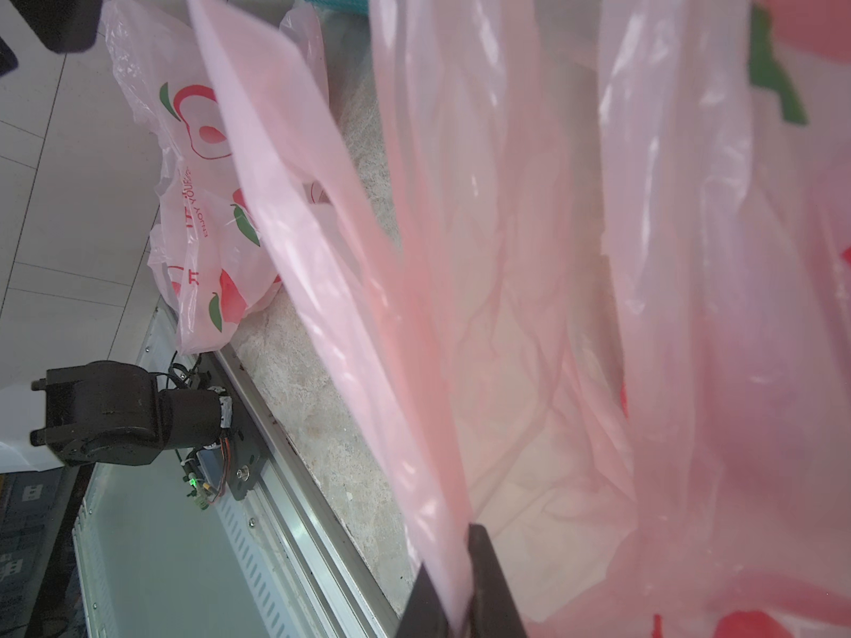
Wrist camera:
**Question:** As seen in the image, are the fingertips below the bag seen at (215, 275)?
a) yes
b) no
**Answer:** a) yes

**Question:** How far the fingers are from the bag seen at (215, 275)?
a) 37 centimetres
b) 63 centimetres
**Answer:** a) 37 centimetres

